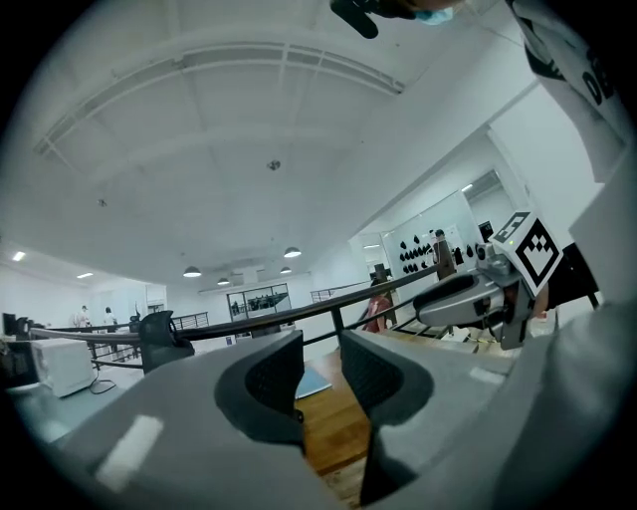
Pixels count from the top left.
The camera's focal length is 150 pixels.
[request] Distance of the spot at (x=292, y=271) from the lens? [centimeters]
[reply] 593.2 centimeters
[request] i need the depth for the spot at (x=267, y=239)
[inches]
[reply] 189.1 inches
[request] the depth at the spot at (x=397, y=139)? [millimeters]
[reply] 1780 millimeters
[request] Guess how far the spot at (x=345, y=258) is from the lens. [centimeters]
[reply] 418.1 centimeters
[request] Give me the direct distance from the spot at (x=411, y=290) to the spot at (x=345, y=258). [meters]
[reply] 2.006 meters
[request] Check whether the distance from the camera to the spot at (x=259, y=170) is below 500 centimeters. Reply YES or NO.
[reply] YES
